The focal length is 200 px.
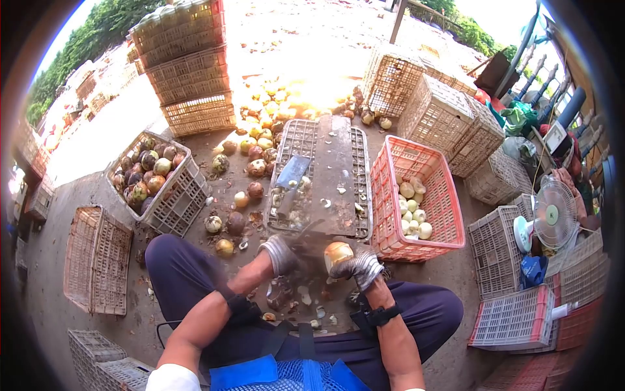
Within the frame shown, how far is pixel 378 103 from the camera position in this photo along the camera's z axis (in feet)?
3.969

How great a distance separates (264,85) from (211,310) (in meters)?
1.244

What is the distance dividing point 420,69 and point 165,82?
1435mm

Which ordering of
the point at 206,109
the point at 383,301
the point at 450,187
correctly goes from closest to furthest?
the point at 383,301, the point at 450,187, the point at 206,109

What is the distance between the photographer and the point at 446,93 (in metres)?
0.756

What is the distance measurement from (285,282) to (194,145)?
936mm

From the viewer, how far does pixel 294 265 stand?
0.392 m

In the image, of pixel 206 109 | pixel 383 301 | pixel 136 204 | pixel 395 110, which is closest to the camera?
pixel 383 301

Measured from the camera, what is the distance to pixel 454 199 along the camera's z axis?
709 millimetres

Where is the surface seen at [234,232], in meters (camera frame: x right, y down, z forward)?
(-0.326, 0.113, 0.803)

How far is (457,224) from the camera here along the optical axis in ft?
2.222

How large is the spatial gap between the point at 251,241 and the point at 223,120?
28.55 inches

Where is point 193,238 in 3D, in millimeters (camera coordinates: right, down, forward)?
(-525, 144, 778)

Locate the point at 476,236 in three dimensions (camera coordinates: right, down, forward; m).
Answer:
(0.985, 0.180, 0.885)

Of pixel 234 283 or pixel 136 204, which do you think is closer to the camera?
pixel 234 283

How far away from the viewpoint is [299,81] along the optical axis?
3.720 ft

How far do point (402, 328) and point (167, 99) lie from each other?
4.394ft

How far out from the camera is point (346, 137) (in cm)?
73.9

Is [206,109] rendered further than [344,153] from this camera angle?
Yes

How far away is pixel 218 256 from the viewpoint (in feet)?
2.387

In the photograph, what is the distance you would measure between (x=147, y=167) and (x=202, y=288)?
61.5 centimetres

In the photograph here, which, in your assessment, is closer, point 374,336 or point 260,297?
point 374,336

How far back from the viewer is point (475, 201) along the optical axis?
1071 millimetres
